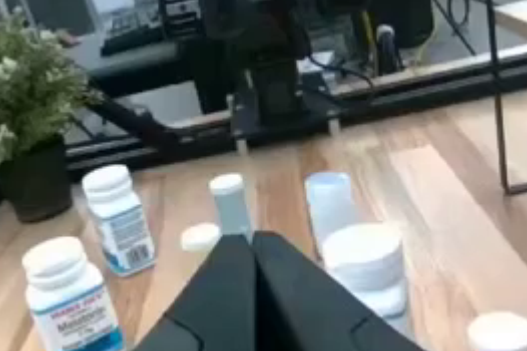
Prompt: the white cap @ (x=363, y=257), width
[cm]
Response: roughly 3.7 centimeters

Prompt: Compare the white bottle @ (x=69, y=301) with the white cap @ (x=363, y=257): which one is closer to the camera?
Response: the white cap

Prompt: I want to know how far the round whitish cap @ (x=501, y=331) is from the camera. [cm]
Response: roughly 27.8 centimeters

